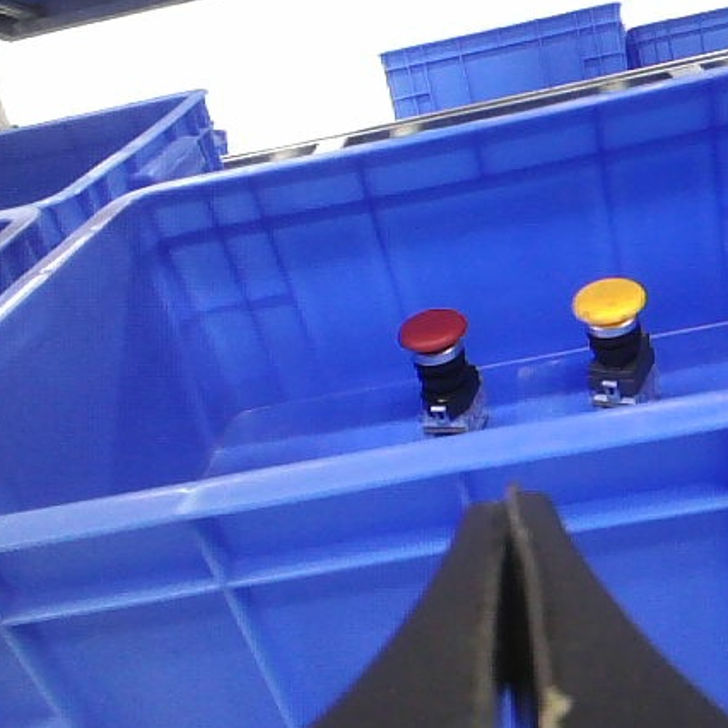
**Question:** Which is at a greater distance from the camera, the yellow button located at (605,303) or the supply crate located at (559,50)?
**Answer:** The supply crate.

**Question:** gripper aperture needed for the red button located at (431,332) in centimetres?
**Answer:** 3.7 centimeters.

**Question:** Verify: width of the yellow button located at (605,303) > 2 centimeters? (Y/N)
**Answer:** Y.

